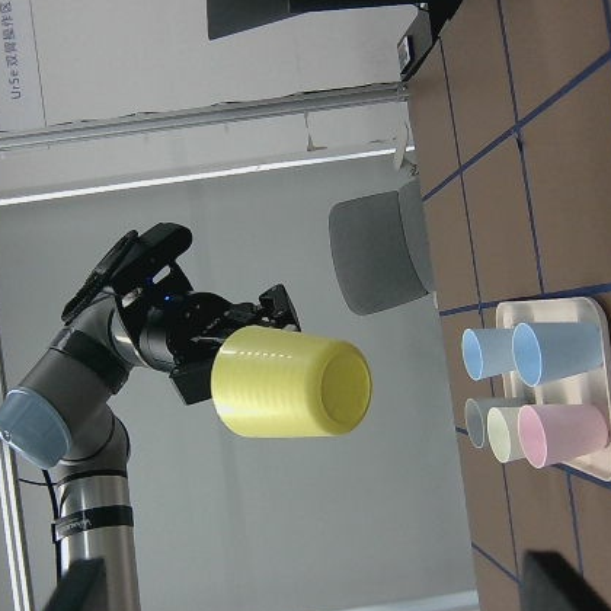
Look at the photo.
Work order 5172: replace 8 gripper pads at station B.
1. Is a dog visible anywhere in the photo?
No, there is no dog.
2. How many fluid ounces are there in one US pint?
16 fluid ounces
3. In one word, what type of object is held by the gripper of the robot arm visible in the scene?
Cup
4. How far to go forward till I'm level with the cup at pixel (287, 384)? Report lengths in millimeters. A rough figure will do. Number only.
338
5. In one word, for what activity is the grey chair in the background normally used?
Sitting
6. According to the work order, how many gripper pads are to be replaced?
The work order calls for 8 gripper pads to be replaced.
